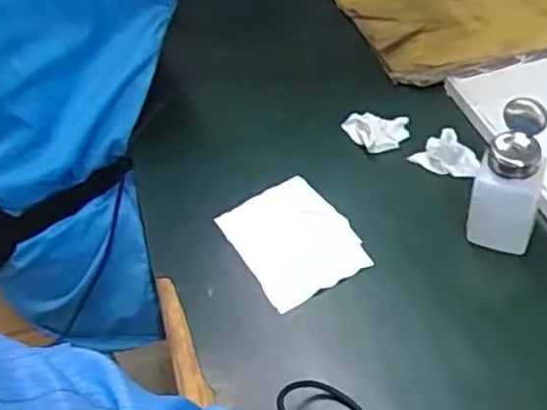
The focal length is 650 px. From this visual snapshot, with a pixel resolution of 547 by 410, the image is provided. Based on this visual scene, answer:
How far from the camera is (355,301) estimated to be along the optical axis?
0.550m

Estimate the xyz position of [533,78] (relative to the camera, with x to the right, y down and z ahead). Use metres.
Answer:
(0.279, -0.136, 0.685)

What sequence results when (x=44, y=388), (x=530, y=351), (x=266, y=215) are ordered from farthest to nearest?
(x=266, y=215), (x=530, y=351), (x=44, y=388)

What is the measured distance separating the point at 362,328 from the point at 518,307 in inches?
5.02

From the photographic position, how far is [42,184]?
0.732 metres

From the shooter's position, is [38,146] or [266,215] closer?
[266,215]

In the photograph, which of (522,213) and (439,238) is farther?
(439,238)

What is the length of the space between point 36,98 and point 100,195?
0.424 feet

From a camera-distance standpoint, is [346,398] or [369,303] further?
[369,303]

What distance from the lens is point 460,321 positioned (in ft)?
1.707

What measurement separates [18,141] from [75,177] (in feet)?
0.228

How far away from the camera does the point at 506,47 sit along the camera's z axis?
2.373 ft

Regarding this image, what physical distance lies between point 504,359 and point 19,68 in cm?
53.0

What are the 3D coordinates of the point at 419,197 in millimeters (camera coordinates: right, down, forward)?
(138, -7, 612)

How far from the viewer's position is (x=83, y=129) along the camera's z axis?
0.707 meters

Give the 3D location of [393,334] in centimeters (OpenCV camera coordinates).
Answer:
(9.7, 10.5, 52.3)

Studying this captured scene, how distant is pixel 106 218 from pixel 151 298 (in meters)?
0.115

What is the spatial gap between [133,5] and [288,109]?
199mm

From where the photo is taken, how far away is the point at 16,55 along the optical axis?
0.658m

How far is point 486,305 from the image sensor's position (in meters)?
0.526

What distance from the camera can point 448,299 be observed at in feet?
1.762

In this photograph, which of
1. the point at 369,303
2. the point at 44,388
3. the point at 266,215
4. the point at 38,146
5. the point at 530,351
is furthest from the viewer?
the point at 38,146

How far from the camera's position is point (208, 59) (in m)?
0.815
